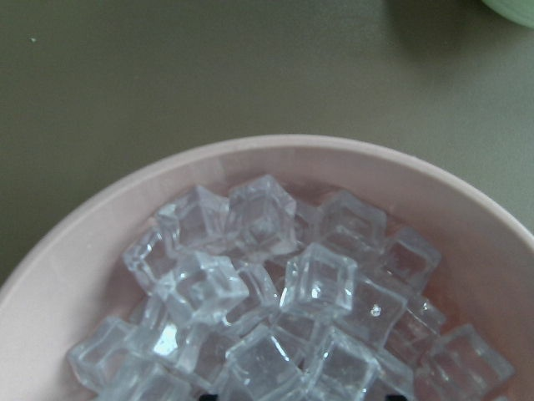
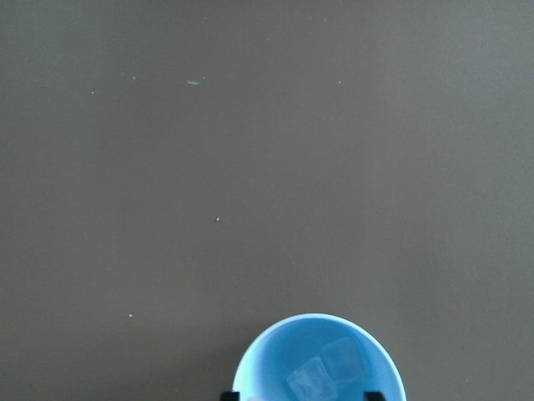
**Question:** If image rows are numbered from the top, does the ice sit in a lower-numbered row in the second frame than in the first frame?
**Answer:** no

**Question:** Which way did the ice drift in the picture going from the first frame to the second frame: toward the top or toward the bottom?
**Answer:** toward the bottom

